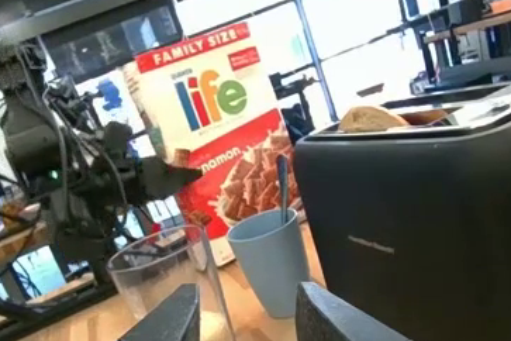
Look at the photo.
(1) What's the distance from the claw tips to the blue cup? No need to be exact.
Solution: ~34cm
